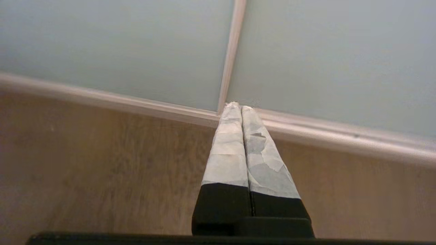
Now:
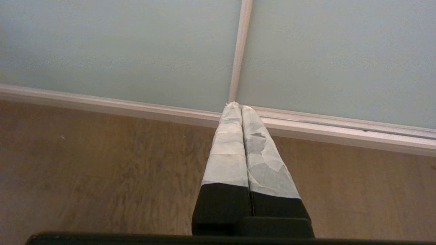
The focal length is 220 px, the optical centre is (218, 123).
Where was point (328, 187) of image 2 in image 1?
[318, 190]
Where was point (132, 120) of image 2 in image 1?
[124, 115]
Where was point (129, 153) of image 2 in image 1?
[120, 148]
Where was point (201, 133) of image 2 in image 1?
[194, 131]
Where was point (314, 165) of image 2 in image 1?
[304, 167]
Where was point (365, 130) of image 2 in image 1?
[356, 136]
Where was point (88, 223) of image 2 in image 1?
[74, 218]
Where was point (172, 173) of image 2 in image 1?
[163, 170]
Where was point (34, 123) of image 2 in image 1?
[22, 113]
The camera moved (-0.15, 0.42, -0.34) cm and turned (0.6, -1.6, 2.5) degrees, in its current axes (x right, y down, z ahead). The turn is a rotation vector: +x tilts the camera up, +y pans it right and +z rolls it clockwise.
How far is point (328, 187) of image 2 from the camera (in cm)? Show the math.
Same point in image 1: (318, 190)
Lens distortion: small
Without the rotation = (318, 190) rotated by (-0.6, 1.6, -2.5) degrees = (329, 189)
Disparity in y = 189 - 187 = 2 px, too small to triangulate
Depth ≈ 67.2 cm
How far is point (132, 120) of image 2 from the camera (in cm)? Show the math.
Same point in image 1: (124, 115)
Lens distortion: small
Without the rotation = (124, 115) rotated by (-0.6, 1.6, -2.5) degrees = (131, 121)
Disparity in x = 131 - 132 = -1 px, too small to triangulate
Depth ≈ 75.3 cm
